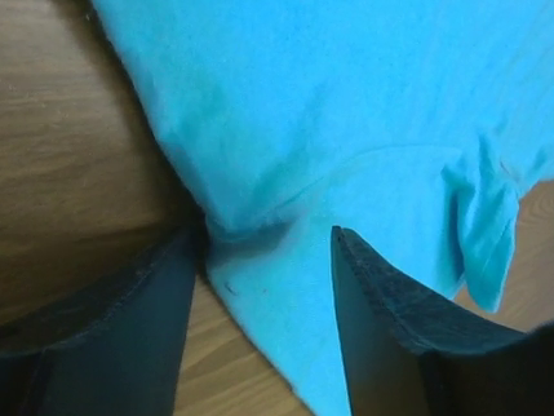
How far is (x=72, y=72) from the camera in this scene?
116 mm

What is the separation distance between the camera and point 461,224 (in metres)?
0.265

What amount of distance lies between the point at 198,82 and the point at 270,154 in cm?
3.6

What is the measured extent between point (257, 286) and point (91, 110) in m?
0.085

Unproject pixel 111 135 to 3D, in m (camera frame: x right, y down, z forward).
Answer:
(-0.042, -0.019, 0.127)

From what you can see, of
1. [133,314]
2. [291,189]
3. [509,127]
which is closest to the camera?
[133,314]

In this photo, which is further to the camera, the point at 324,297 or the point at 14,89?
the point at 324,297

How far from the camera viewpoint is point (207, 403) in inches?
7.05

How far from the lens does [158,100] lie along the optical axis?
5.09 inches

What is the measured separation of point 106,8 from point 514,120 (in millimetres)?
253

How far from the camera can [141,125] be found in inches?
5.22

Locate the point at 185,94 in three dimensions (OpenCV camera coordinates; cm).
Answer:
(-2.4, -3.0, 13.4)

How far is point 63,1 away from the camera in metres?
0.110

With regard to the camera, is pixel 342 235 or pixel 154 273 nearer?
pixel 154 273

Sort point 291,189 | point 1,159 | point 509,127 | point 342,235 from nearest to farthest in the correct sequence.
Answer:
point 1,159 → point 342,235 → point 291,189 → point 509,127

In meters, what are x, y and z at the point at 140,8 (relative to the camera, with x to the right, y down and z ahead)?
(-0.033, -0.047, 0.118)

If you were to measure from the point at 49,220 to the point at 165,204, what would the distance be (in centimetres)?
3.2

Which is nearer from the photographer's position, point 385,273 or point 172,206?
point 385,273

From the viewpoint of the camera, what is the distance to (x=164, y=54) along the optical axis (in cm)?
12.6

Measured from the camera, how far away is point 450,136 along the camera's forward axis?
9.46 inches

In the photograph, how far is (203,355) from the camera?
0.172 metres

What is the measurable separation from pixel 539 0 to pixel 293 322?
229 millimetres

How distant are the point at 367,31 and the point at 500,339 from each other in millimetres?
133
